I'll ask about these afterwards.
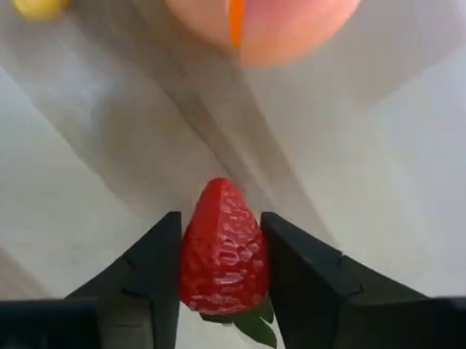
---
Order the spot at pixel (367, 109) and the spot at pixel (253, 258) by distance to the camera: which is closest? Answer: The spot at pixel (253, 258)
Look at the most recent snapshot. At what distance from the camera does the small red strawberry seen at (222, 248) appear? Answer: 8.9 centimeters
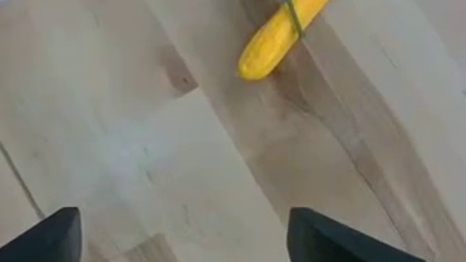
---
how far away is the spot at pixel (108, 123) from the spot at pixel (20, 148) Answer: 4.1 centimeters
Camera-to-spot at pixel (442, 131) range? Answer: 19.3 centimeters
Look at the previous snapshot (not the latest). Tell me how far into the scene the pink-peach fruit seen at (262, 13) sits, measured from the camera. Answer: 7.1 centimeters
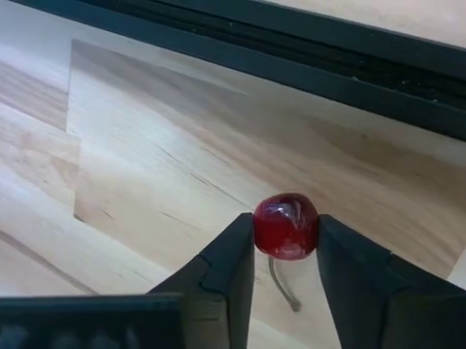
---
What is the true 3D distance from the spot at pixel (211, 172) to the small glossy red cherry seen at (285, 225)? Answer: 4.7 centimeters
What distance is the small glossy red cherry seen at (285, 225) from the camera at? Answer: 10.0 centimeters
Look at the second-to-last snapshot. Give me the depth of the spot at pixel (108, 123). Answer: 19.0 centimeters
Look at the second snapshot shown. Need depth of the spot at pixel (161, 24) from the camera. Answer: 19.2 centimeters
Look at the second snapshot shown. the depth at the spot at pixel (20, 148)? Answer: 18.8 centimeters
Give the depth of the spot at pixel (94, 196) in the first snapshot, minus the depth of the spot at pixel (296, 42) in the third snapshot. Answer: 2.7 centimeters
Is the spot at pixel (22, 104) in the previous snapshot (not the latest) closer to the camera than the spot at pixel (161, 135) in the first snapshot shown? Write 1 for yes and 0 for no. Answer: 0
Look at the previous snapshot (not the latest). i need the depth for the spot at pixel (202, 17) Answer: 19.2 centimeters
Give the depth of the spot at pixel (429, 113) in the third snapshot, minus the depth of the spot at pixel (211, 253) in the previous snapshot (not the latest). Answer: -11.0 centimeters
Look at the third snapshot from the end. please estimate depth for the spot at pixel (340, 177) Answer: 13.7 centimeters
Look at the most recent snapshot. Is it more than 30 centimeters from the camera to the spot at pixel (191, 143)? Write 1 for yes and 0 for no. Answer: 0
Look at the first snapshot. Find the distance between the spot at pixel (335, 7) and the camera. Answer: 7.6 centimeters
